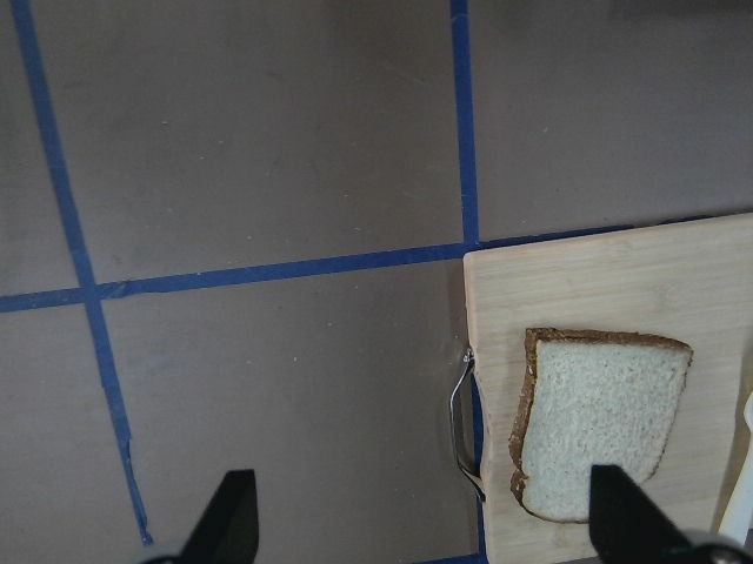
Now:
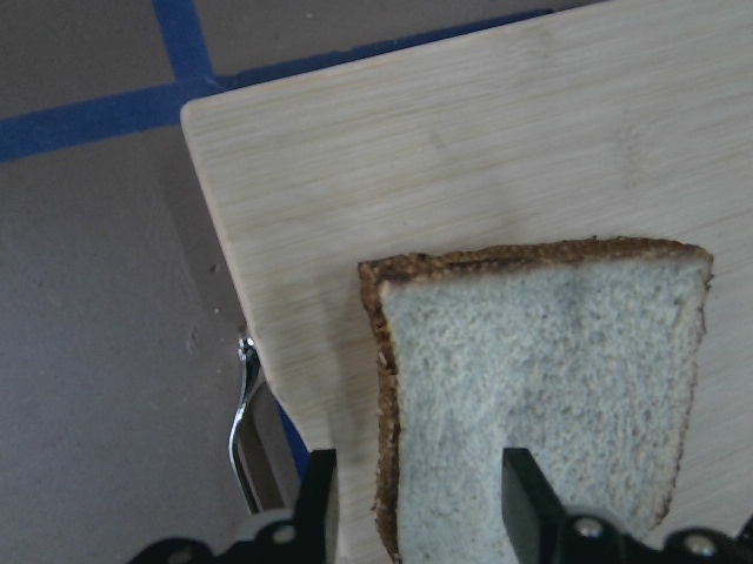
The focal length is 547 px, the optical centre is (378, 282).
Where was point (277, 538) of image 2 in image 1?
on the gripper
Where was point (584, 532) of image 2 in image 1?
on the gripper
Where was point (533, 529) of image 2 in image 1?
on the gripper
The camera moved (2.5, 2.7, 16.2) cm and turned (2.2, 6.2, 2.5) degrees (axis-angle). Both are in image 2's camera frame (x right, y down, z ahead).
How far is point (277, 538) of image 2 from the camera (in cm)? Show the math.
Match in image 1: it moves with the camera, so can't triangulate
Depth by eye ≈ 10.9 cm
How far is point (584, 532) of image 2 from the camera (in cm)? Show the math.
Match in image 1: it moves with the camera, so can't triangulate
Depth by eye ≈ 10.8 cm
